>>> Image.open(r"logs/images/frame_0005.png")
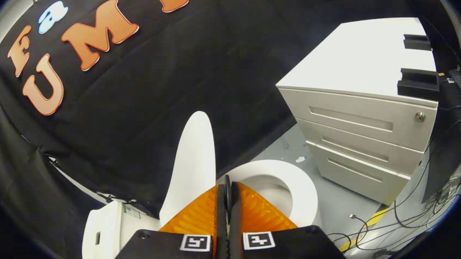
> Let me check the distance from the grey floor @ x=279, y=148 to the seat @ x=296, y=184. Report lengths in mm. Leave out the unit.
982
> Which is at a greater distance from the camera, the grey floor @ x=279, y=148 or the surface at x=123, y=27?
grey floor @ x=279, y=148
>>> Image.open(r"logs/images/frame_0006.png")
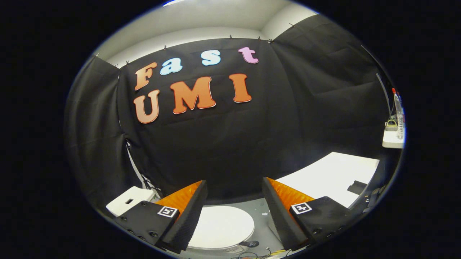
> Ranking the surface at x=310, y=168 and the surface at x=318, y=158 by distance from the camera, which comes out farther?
surface at x=318, y=158
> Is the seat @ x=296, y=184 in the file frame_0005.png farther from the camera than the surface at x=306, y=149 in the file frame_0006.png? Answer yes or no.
no
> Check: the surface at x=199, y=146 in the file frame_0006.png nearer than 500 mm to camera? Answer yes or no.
no
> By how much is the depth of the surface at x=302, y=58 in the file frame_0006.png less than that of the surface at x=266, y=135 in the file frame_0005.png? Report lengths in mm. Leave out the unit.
596
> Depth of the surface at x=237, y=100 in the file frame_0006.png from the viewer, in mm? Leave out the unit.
1036
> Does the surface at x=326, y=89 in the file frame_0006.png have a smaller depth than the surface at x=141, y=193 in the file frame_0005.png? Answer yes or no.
yes
